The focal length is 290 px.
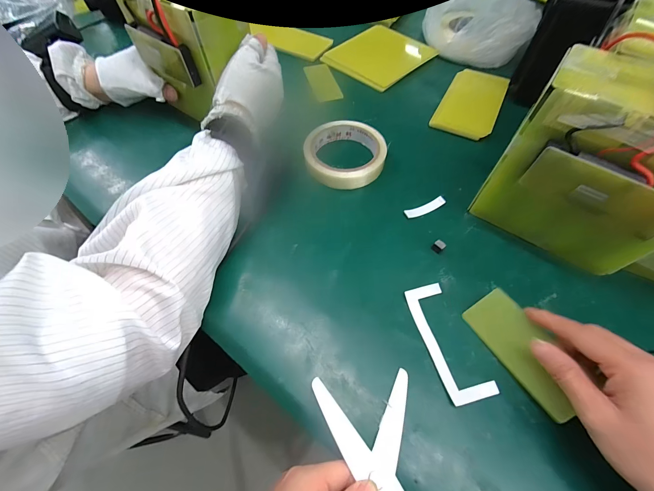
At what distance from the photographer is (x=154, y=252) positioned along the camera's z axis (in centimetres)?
21.0

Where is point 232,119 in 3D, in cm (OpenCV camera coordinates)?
(-10.0, -13.3, 30.6)

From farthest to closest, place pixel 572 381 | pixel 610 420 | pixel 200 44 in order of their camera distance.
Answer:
pixel 200 44, pixel 572 381, pixel 610 420

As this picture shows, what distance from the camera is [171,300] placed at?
0.691 feet

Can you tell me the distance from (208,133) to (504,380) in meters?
0.344

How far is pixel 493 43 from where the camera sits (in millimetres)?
442

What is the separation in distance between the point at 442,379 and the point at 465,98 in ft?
1.198

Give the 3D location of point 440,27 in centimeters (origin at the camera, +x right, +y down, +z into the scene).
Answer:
(19.0, -36.4, 48.5)

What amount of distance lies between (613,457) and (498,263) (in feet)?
0.520

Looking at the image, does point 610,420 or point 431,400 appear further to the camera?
point 431,400

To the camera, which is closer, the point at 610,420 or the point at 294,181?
the point at 610,420

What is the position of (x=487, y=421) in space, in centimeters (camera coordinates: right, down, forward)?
(12.1, 13.3, 21.9)

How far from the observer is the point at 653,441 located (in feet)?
0.527

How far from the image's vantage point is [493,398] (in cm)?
22.7

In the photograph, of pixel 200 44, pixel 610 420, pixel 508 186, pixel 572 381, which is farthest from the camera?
pixel 200 44

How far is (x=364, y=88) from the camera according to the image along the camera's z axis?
1.472 ft

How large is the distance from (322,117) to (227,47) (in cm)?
14.5

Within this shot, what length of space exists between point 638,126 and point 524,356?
0.176 meters

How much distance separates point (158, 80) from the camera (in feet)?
1.249

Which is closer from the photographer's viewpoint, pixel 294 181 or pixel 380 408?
pixel 380 408

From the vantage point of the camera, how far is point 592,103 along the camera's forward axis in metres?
0.193

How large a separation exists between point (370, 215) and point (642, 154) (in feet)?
0.682

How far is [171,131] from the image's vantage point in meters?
0.414
